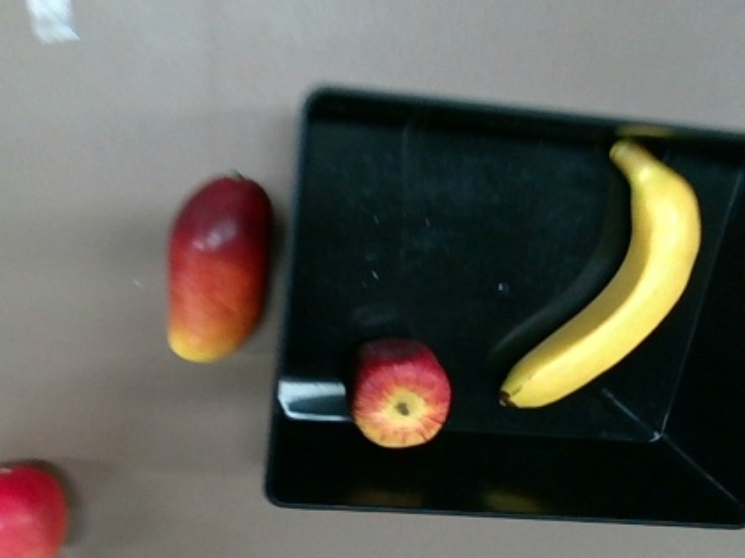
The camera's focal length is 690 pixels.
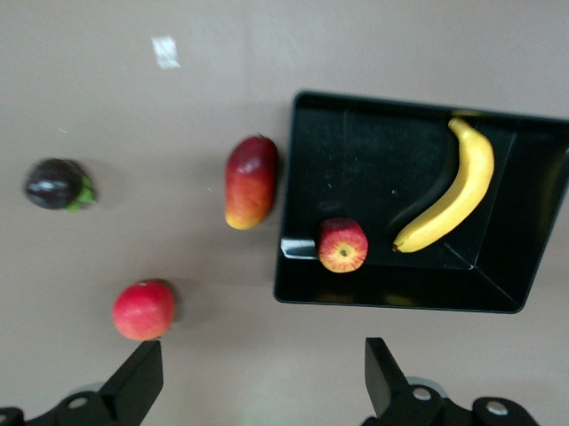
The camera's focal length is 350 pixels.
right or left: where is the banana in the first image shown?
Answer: right
